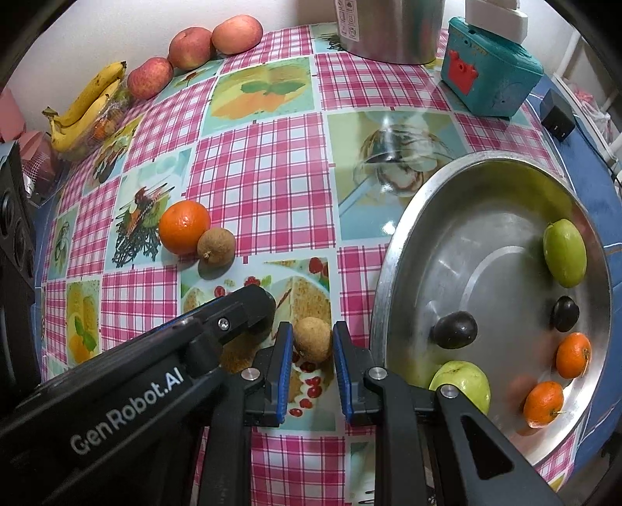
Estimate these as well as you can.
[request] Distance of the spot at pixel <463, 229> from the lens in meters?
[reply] The camera is 0.133 m from the spot at pixel <463, 229>.
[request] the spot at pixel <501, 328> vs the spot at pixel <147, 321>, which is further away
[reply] The spot at pixel <147, 321> is further away.
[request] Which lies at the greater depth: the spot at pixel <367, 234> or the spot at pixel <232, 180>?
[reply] The spot at pixel <232, 180> is the more distant one.
